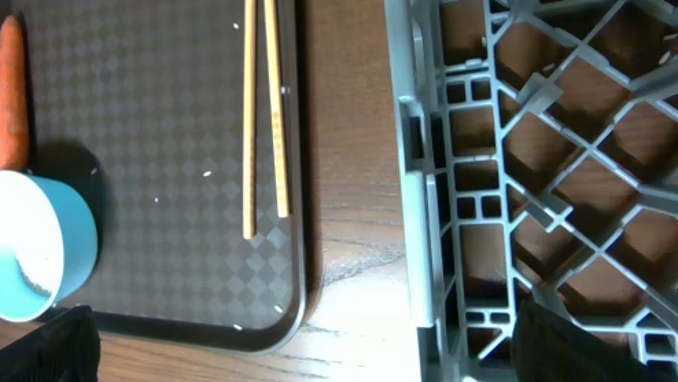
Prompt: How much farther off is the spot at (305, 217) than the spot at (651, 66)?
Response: 0.067m

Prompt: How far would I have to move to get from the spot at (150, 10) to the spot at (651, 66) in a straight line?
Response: 0.335m

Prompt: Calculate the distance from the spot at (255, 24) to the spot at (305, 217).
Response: 0.141m

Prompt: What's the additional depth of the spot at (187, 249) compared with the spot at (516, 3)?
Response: 0.109m

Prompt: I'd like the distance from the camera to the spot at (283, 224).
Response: 0.312m

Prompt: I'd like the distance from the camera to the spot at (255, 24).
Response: 0.307m

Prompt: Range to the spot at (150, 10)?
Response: 0.335m

